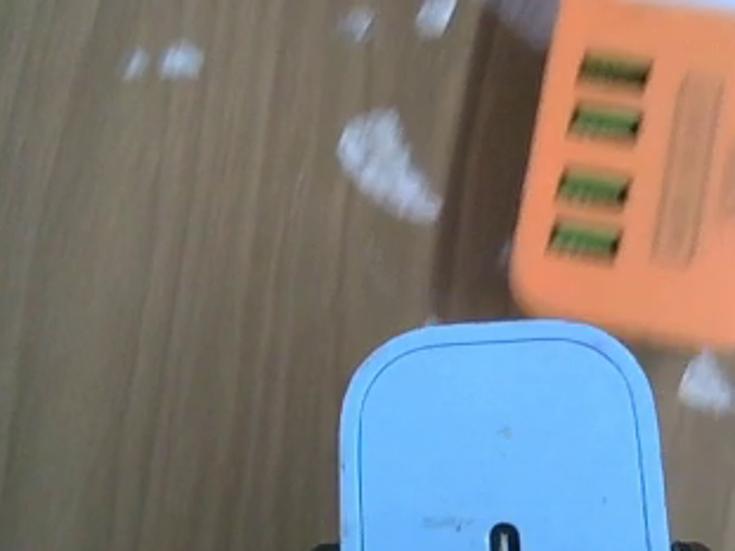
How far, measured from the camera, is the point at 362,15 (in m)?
0.21

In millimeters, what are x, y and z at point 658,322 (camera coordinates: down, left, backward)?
(8, -51, -158)

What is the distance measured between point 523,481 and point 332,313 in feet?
0.42

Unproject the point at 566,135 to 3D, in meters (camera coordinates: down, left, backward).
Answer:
(-0.025, -0.036, -0.165)

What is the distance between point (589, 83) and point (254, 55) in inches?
3.18

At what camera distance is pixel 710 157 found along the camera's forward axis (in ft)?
0.52

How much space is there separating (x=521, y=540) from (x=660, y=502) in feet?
0.04

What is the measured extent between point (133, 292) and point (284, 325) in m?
0.04

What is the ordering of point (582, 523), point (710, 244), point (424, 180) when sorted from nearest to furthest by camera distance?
point (582, 523) → point (710, 244) → point (424, 180)

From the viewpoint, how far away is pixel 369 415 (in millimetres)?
81

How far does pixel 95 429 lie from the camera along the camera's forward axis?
0.21 m

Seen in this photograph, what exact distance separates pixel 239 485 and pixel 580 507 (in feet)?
0.46

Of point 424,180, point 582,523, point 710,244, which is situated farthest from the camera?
point 424,180

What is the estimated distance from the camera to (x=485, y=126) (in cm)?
20.0

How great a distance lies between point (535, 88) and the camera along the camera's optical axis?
198mm

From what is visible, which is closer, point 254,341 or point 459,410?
point 459,410

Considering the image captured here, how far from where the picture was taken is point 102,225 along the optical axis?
0.705ft

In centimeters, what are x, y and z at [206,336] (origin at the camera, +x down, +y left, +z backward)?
(1.3, 3.4, -20.9)

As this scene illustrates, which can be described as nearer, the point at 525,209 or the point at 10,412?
the point at 525,209

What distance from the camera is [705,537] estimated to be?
185 millimetres

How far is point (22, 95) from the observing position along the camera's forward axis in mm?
221

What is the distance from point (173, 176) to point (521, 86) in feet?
0.26

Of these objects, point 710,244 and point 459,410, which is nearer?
point 459,410
